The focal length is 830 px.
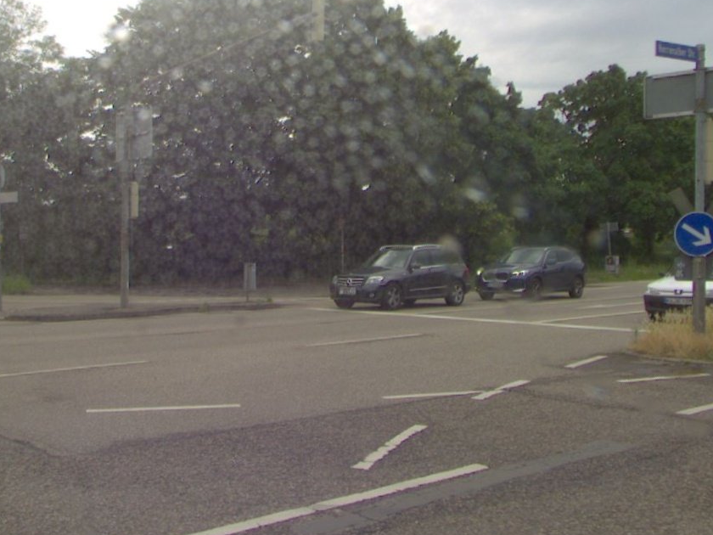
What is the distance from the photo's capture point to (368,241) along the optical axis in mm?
42514

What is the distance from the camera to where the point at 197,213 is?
33.6 meters

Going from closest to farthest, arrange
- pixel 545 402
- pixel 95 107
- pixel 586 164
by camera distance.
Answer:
1. pixel 545 402
2. pixel 95 107
3. pixel 586 164

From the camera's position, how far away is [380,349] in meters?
13.1

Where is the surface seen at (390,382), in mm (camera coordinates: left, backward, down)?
(-344, -9702, 1252)

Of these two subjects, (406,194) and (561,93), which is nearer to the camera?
(406,194)

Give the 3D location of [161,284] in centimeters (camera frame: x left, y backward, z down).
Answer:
(803, -3362, 72)

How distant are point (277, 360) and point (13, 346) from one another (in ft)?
14.5

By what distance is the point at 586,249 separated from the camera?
60.1m

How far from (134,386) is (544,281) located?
1991cm

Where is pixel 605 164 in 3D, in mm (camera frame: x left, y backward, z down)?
(-16569, -60343, -6826)

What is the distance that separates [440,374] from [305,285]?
25056mm

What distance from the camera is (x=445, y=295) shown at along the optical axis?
23455 millimetres

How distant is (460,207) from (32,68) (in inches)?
846

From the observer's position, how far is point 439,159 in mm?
40111

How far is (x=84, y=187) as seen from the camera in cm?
3532

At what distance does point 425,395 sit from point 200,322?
393 inches

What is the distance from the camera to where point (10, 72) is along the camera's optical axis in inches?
1390

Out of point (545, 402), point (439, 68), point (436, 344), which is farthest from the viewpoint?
point (439, 68)

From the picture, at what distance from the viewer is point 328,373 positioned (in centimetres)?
1034

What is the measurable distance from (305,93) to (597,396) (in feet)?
90.1

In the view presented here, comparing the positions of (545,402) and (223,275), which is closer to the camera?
(545,402)

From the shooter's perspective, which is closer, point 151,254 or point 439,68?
point 151,254
